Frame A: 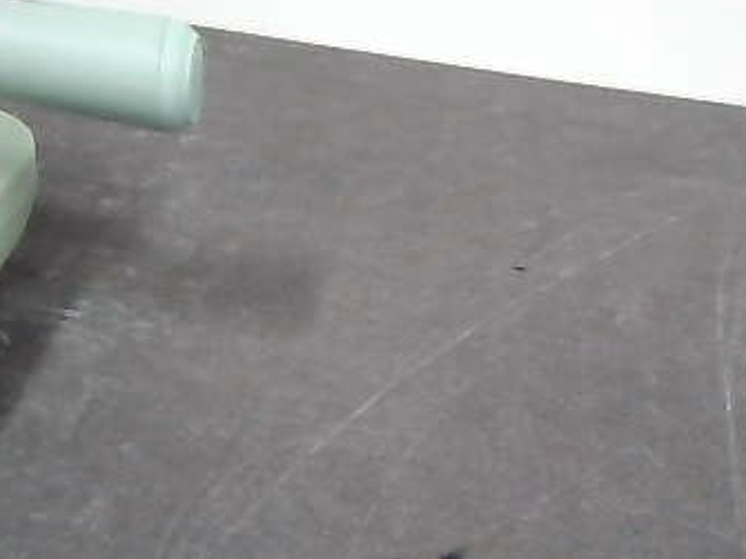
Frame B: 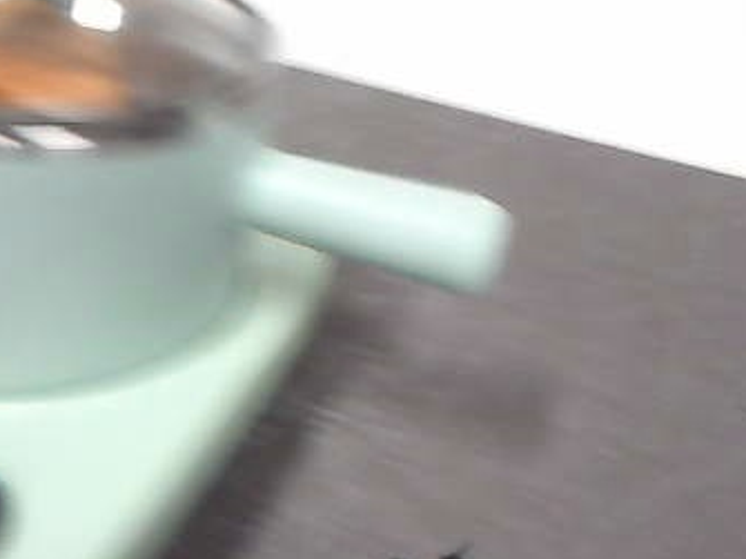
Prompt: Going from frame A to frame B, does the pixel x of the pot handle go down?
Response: no

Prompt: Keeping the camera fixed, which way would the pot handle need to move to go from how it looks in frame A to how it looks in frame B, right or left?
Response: right

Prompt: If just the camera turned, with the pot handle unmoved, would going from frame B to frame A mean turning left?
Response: no

